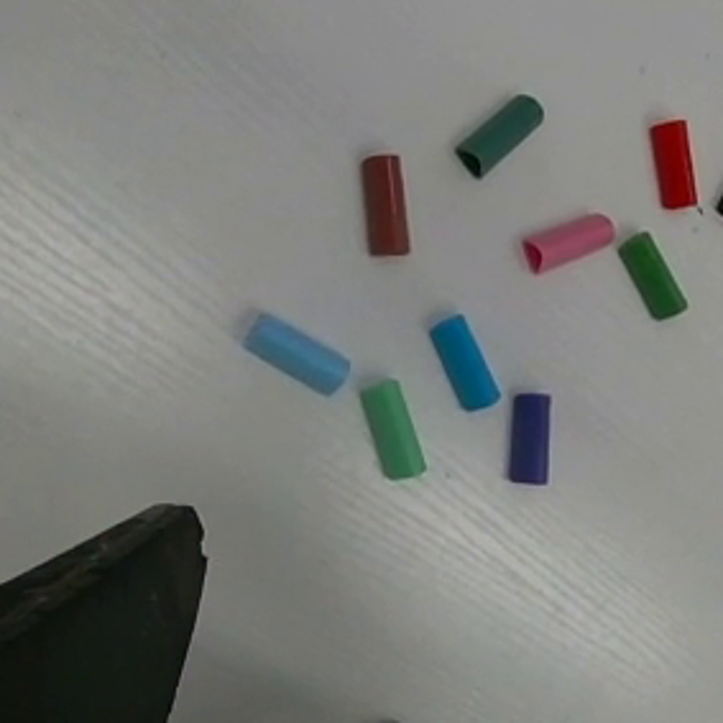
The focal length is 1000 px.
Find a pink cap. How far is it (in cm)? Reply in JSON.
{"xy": [591, 233], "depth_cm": 33.7}
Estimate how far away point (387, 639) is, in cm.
31.9
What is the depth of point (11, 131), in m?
0.269
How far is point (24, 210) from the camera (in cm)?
27.1
